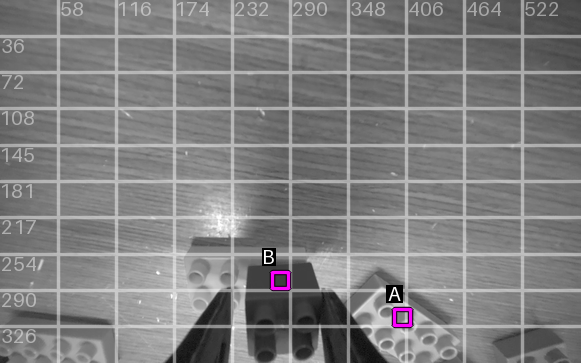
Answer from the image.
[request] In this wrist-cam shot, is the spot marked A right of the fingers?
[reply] Yes.
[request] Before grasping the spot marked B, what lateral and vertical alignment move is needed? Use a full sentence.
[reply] In its own frame, the gripper should go toward the spot marked B by 2mm left and 10mm up.
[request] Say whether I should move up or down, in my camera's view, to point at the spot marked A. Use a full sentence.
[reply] To line up on the spot marked A, the camera view shows the gripper should go down.
